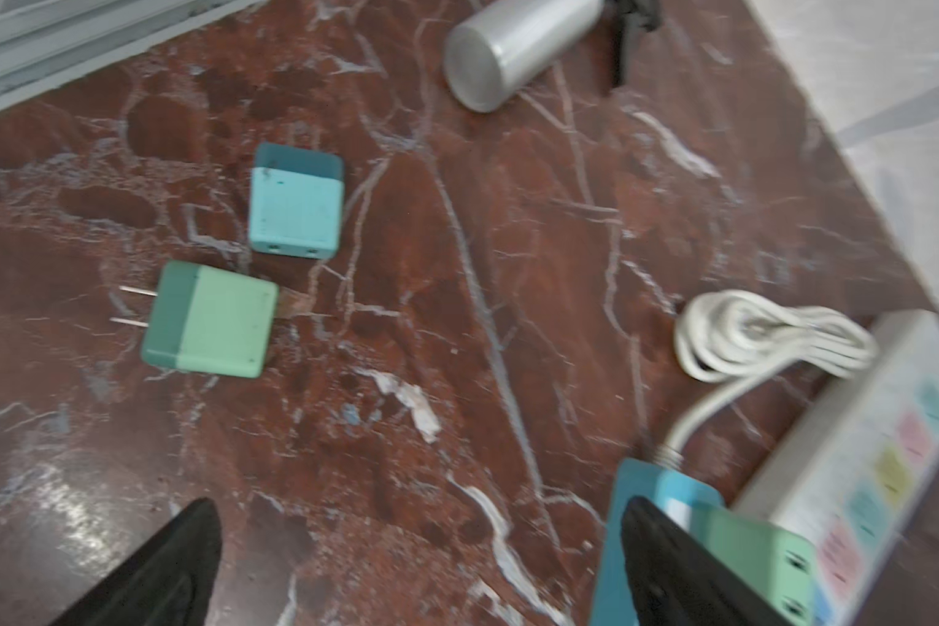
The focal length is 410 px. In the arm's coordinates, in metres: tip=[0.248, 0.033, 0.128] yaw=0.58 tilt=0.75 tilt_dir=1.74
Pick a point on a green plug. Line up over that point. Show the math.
Green plug: pixel (760, 552)
Going straight down, the gripper lands at: (331, 449)
Error right in the picture ≈ 0.194 m
Error up in the picture ≈ -0.046 m
Picture right, in the arm's axes = (cos(yaw), sin(yaw)) = (cos(0.58), sin(0.58)) = (0.836, 0.548)
Picture up, in the arm's axes = (-sin(yaw), cos(yaw)) = (-0.548, 0.836)
Move = error right · picture right + error up · picture up = 0.194 · (0.836, 0.548) + (-0.046) · (-0.548, 0.836) = (0.187, 0.068) m
Target = tip + move = (0.248, 0.033) + (0.187, 0.068) = (0.435, 0.101) m
Distance to move = √(0.187² + 0.068²) = 0.199 m
Lined up before the move (within 0.02 m)? 0.199 ≥ 0.02, so no
